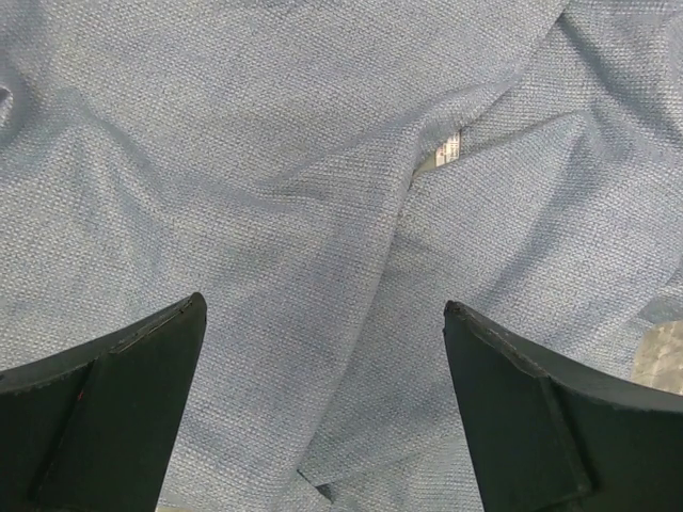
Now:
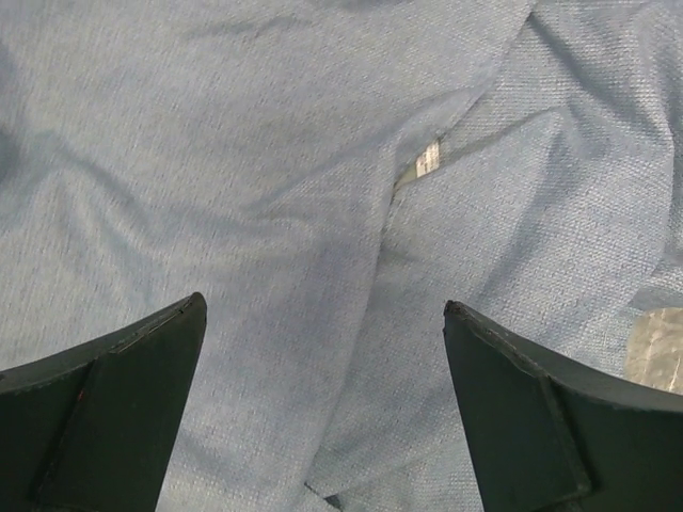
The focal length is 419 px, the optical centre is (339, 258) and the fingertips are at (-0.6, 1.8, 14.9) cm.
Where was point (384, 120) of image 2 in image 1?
[408, 107]
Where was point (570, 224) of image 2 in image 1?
[587, 225]
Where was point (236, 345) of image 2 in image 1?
[240, 320]
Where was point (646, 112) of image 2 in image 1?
[672, 119]
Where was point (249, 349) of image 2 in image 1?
[253, 325]
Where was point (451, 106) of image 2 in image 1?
[476, 97]
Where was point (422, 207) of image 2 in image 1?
[439, 196]
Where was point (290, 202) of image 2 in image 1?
[308, 179]
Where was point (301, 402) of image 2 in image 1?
[302, 383]
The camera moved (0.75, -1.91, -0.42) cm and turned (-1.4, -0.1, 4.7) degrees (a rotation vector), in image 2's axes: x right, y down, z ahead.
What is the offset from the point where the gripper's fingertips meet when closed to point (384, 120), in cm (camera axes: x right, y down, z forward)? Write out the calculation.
In image 1: (408, 107)
Lens distortion: small
With the camera's turn undone = (408, 107) rotated by (1.4, 0.1, -4.7) degrees = (396, 90)
Shift in y = 90 − 120 = -30 px
Pixels from centre = 90 − 258 = -168 px
Depth = (focal length × move down − pixels from centre × move ahead) / shift = (419 × (-1.91) − (-168) × (-0.42)) / (-30) = (-800.29 − 70.56) / (-30) = -870.85 / (-30) = 29.0 cm
Right of the camera = (x − centre x) × depth / focal length = (384 − 339) × 29.0 / 419 = 3.1 cm
Down from the camera = (y − centre y) × depth / focal length = (120 − 258) × 29.0 / 419 = -9.6 cm
Offset = (right, down, depth) − fingertips = (3.1, -9.6, 29.0) − (-0.6, 1.8, 14.9) = (3.7, -11.4, 14.1) cm
Between the fingers? no
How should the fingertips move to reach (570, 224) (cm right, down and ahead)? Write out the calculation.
In image 1: (587, 225)
Lens distortion: small
With the camera's turn undone = (587, 225) rotated by (1.4, 0.1, -4.7) degrees = (585, 194)
Shift in y = 194 − 224 = -30 px
Pixels from centre = 194 − 258 = -64 px
Depth = (focal length × move down − pixels from centre × move ahead) / shift = (419 × (-1.91) − (-64) × (-0.42)) / (-30) = (-800.29 − 26.88) / (-30) = -827.17 / (-30) = 27.6 cm
Right of the camera = (x − centre x) × depth / focal length = (570 − 339) × 27.6 / 419 = 15.2 cm
Down from the camera = (y − centre y) × depth / focal length = (224 − 258) × 27.6 / 419 = -2.2 cm
Offset = (right, down, depth) − fingertips = (15.2, -2.2, 27.6) − (-0.6, 1.8, 14.9) = (15.8, -4.0, 12.7) cm
Between the fingers? no
